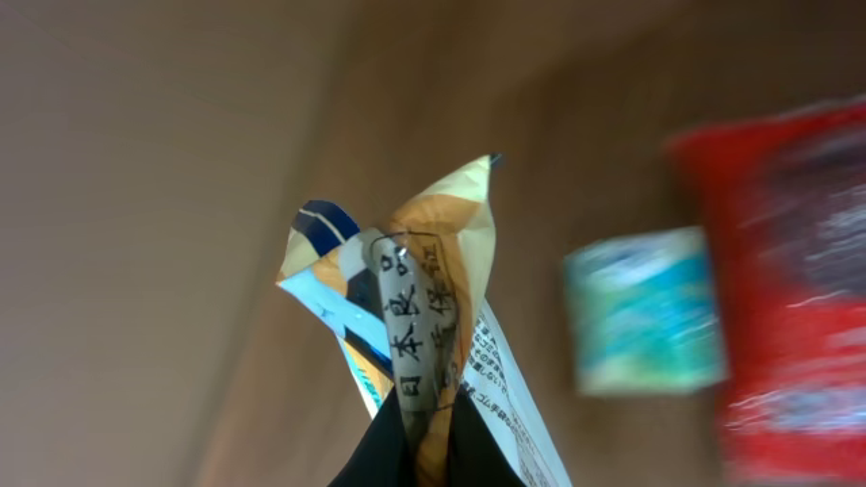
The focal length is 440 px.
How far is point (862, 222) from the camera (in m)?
0.183
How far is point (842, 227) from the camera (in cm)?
18.6
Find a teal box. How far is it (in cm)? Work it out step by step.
Location: (646, 311)
Edge pixels: (630, 235), (654, 394)
Size in pixels = √((654 - 630)² + (394 - 235)²) = 161 px
True size ≈ 8.4 cm
Depth = focal length · true size / size in pixels = 440 · 8.4 / 161 = 23.0 cm
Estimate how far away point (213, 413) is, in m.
0.376
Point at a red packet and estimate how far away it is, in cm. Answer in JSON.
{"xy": [797, 286], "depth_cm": 18.8}
